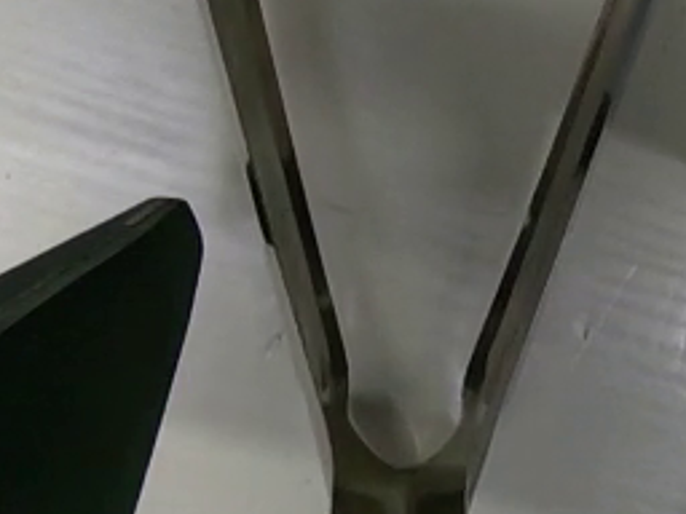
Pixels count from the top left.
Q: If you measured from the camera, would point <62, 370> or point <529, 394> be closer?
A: point <62, 370>
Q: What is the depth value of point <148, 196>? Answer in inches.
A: 6.7 inches
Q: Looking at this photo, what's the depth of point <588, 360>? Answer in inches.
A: 6.8 inches
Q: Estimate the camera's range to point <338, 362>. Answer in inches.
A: 7.1 inches
